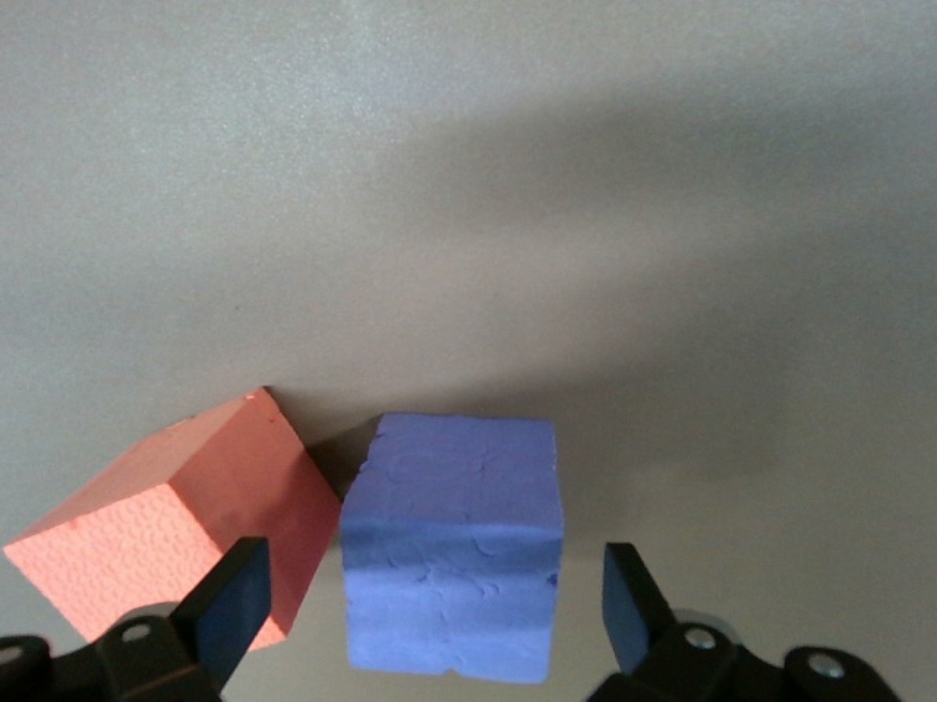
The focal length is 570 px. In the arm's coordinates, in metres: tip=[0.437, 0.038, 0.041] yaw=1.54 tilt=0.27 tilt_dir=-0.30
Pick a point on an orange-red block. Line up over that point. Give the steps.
Orange-red block: at (183, 534)
Where the gripper would land: (437, 571)
Gap right in the picture ≈ -0.067 m
Gap up in the picture ≈ 0.020 m
Picture right, in the arm's axes = (cos(yaw), sin(yaw)) = (cos(1.54), sin(1.54)) = (0.031, 1.000)
Picture up, in the arm's axes = (-sin(yaw), cos(yaw)) = (-1.000, 0.031)
Move = gap right * picture right + gap up * picture up = -0.067 * (0.031, 1.000) + 0.020 * (-1.000, 0.031) = (-0.022, -0.066) m
Target = tip + move = (0.437, 0.038) + (-0.022, -0.066) = (0.415, -0.028) m
Length of the move = sqrt((-0.022)^2 + (-0.066)^2) = 0.070 m
Lined up before the move (within 0.02 m)? 0.070 >= 0.02, so no
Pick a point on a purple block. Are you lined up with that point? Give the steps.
Purple block: at (456, 544)
Where the gripper would land: (437, 571)
Gap right in the picture ≈ 0.007 m
Gap up in the picture ≈ 0.015 m
Picture right, in the arm's axes = (cos(yaw), sin(yaw)) = (cos(1.54), sin(1.54)) = (0.031, 1.000)
Picture up, in the arm's axes = (-sin(yaw), cos(yaw)) = (-1.000, 0.031)
Move = gap right * picture right + gap up * picture up = 0.007 * (0.031, 1.000) + 0.015 * (-1.000, 0.031) = (-0.015, 0.007) m
Target = tip + move = (0.437, 0.038) + (-0.015, 0.007) = (0.422, 0.045) m
Length of the move = sqrt((-0.015)^2 + 0.007^2) = 0.017 m
Lined up (within 0.02 m)? 0.017 < 0.02, so yes
